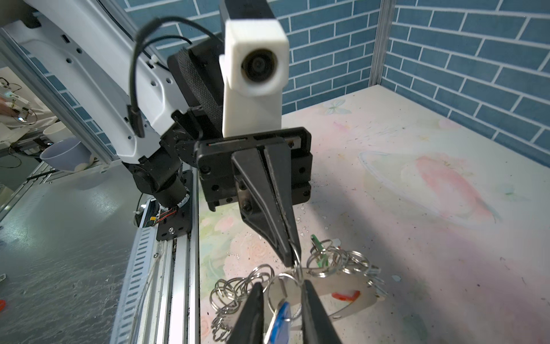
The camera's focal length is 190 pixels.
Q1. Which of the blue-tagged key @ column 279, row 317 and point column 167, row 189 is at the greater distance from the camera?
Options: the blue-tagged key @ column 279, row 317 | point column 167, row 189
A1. point column 167, row 189

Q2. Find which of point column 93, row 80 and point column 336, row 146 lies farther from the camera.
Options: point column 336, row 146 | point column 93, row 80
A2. point column 336, row 146

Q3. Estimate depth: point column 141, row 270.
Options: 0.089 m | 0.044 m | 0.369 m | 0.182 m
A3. 0.369 m

